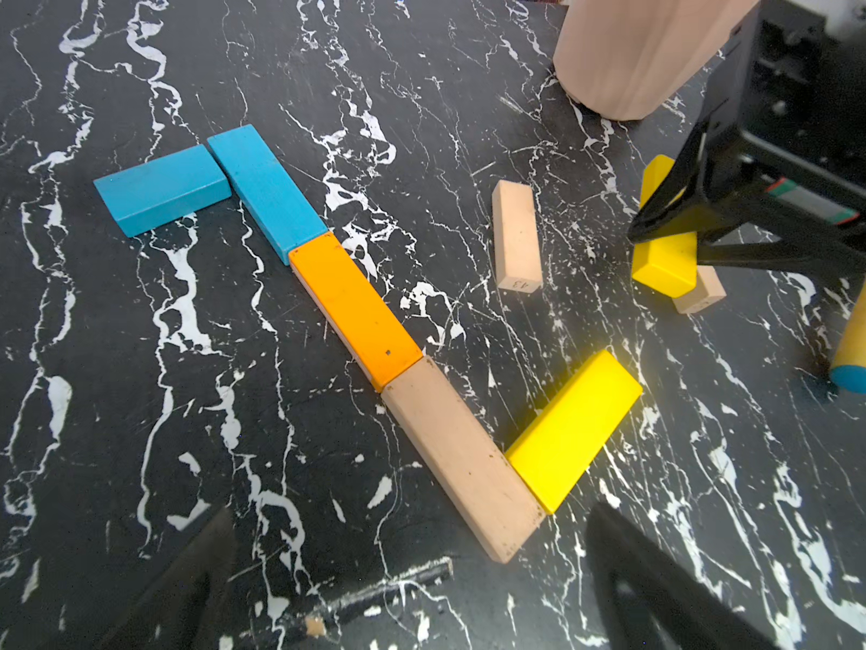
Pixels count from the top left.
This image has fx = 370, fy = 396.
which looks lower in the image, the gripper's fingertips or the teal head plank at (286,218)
the gripper's fingertips
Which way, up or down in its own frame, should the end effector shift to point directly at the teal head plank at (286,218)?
up
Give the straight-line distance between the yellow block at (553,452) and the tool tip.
10.9 centimeters
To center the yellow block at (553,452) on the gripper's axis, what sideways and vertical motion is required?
right 7.0 centimeters, then down 4.9 centimeters
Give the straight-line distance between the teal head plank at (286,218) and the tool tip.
16.7 centimeters
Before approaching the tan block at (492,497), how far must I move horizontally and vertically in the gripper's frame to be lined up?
right 3.7 centimeters, then down 5.6 centimeters
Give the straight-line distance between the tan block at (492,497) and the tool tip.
8.4 centimeters
